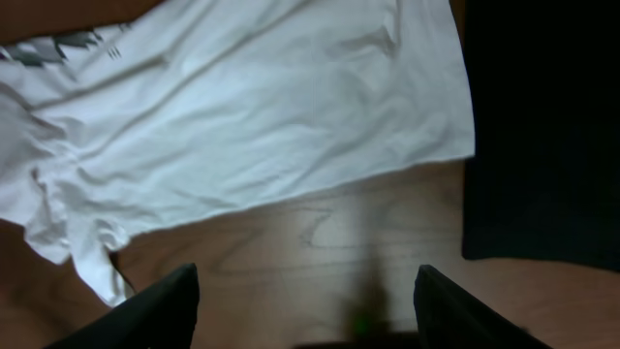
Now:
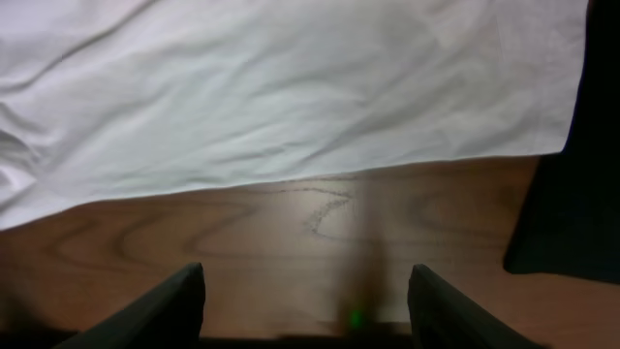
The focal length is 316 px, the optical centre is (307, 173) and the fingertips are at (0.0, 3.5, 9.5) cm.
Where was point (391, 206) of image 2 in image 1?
[364, 215]
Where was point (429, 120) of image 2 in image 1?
[378, 141]
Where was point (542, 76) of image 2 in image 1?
[445, 101]
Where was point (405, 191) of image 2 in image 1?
[372, 202]
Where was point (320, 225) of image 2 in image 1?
[313, 237]
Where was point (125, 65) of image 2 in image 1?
[164, 129]
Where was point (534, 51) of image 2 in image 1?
[436, 86]
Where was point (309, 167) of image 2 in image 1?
[299, 186]
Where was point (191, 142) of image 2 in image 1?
[212, 179]
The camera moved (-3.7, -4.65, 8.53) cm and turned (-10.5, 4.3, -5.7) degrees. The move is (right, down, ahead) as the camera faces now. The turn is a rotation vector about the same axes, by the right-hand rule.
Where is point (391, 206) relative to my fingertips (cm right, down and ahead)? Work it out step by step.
In image 1: (364, 215)
Lens distortion: small
Corrected for the turn = (364, 215) rotated by (10.5, -4.3, 5.7) degrees = (338, 161)
Disparity in x = 338 - 391 = -53 px
Pixels from centre = 338 - 307 = 31 px
Depth = (focal length × move right - pixels from centre × move ahead) / disparity = (316 × (-3.7) - 31 × 8.53) / (-53) = (-1169.2 - 264.43) / (-53) = -1433.63 / (-53) = 27.0 cm
Right of the camera = (x - centre x) × depth / focal length = (391 - 307) × 27.0 / 316 = 7.2 cm
Down from the camera = (y - centre y) × depth / focal length = (206 - 173) × 27.0 / 316 = 2.8 cm
Offset = (right, down, depth) - fingertips = (7.2, 2.8, 27.0) - (0.0, 3.5, 9.5) = (7.2, -0.7, 17.5) cm
Would closing now pinch that exact spot? no
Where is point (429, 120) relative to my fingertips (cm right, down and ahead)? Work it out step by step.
In image 1: (378, 141)
Lens distortion: small
Corrected for the turn = (378, 141) rotated by (10.5, -4.3, 5.7) degrees = (361, 88)
Disparity in x = 361 - 429 = -68 px
Pixels from centre = 361 - 307 = 54 px
Depth = (focal length × move right - pixels from centre × move ahead) / disparity = (316 × (-3.7) - 54 × 8.53) / (-68) = (-1169.2 - 460.62) / (-68) = -1629.82 / (-68) = 24.0 cm
Right of the camera = (x - centre x) × depth / focal length = (429 - 307) × 24.0 / 316 = 9.3 cm
Down from the camera = (y - centre y) × depth / focal length = (120 - 173) × 24.0 / 316 = -4.0 cm
Offset = (right, down, depth) - fingertips = (9.3, -4.0, 24.0) - (0.0, 3.5, 9.5) = (9.3, -7.5, 14.5) cm
Would closing now pinch that exact spot? no
